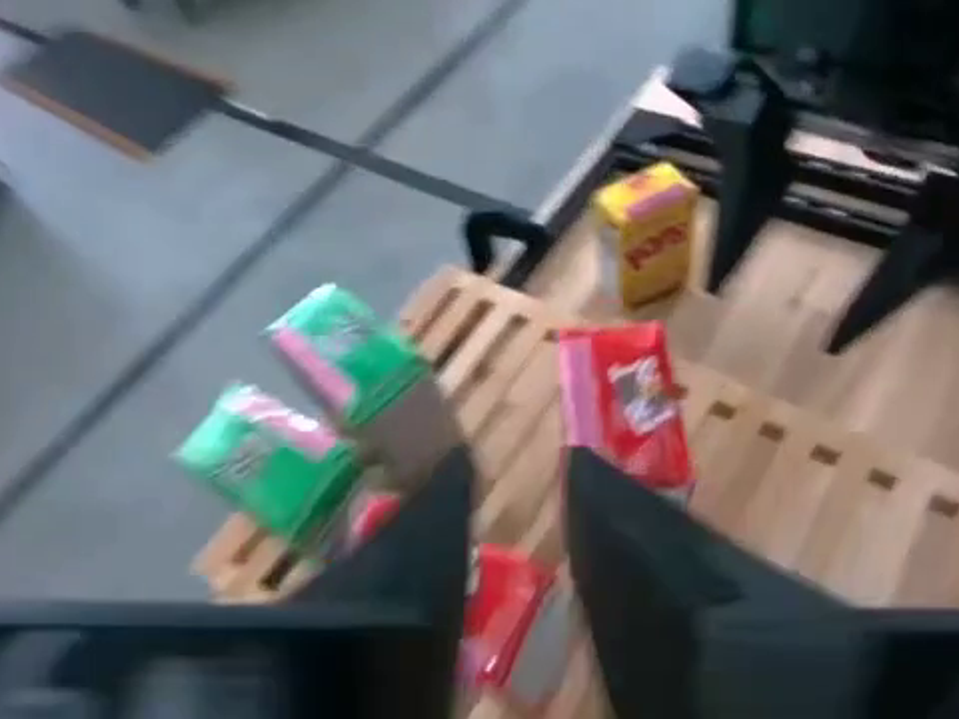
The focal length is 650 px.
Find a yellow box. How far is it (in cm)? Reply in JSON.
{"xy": [644, 206], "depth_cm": 51.7}
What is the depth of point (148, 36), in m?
3.047
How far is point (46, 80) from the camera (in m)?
2.997
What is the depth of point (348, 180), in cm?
218.1
